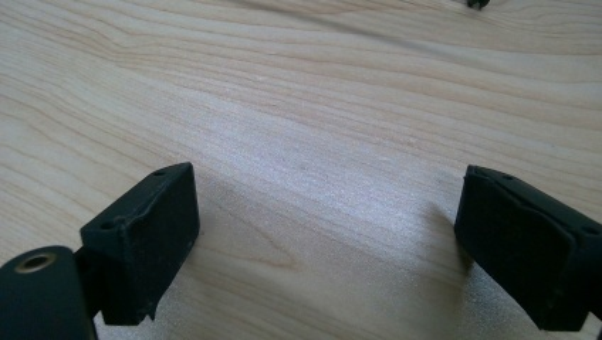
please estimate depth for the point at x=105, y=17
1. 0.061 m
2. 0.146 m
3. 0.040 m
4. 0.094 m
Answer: 2
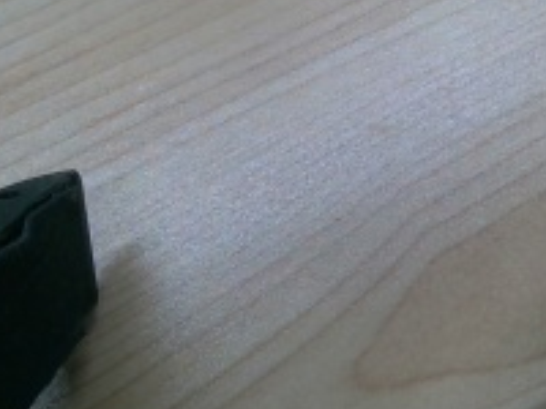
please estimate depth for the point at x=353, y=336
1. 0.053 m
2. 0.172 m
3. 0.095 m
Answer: 3
